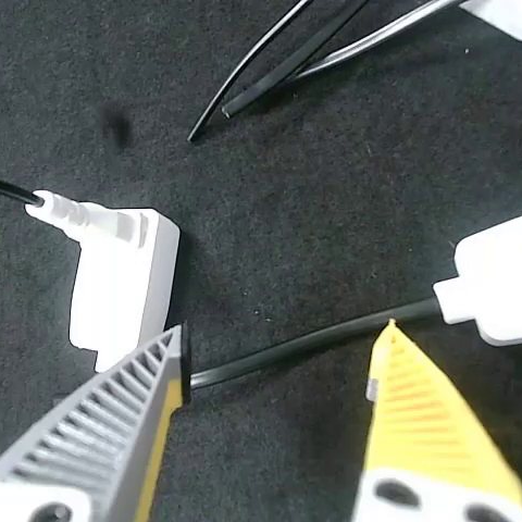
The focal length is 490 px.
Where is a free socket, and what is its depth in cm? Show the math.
Location: (521, 285)
Endpoints: (501, 224), (501, 346)
Size in pixels = 346 - 224 = 122 px
Real size ~ 3.1 cm
Depth = focal length * real size / size in pixels = 490 * 3.1 / 122 = 12.5 cm
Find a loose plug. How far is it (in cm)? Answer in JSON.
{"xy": [119, 287], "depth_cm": 16.1}
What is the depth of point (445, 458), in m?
0.09
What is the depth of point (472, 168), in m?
0.15
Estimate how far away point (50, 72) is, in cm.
22.8
